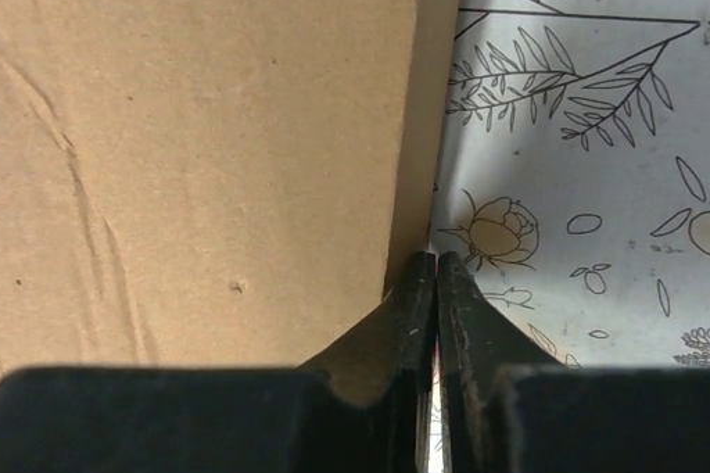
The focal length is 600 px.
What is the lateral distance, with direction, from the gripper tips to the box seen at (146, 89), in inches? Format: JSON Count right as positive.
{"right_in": -2.1}
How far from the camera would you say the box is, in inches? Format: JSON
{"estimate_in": 4.3}
